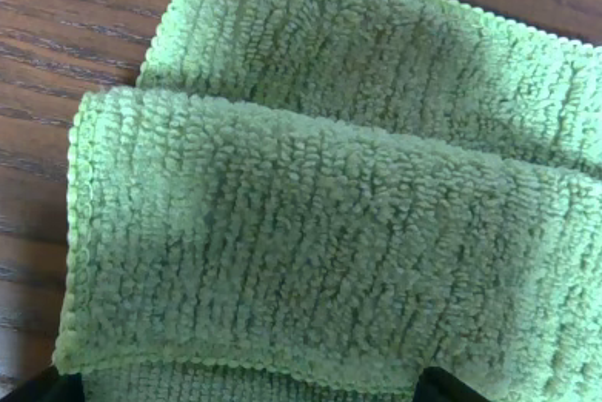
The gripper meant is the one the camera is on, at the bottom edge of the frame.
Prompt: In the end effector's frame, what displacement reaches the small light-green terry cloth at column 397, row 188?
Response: right 0.029 meters, up 0.036 meters and forward 0.013 meters

